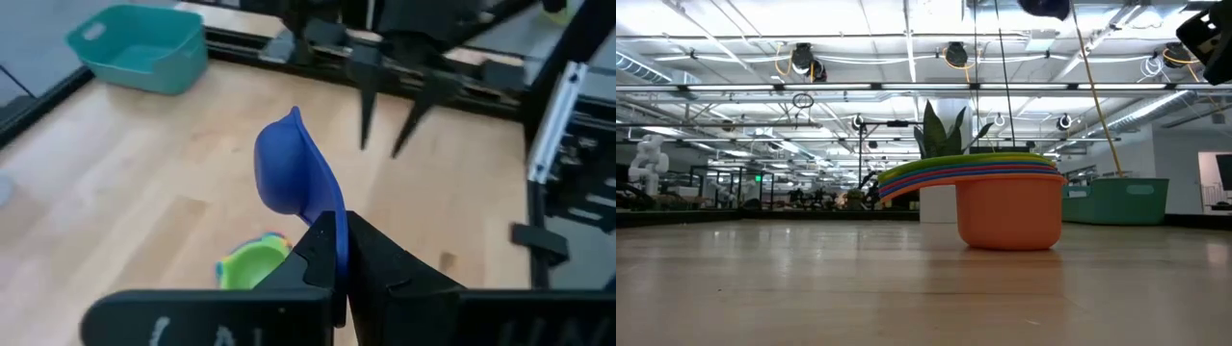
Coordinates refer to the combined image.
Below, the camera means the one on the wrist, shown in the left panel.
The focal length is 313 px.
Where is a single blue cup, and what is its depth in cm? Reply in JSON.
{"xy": [288, 173], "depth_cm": 13.2}
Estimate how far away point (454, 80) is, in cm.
24.8
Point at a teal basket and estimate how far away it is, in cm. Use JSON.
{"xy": [140, 43], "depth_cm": 59.8}
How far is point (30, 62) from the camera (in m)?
2.07
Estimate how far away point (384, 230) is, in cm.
36.3
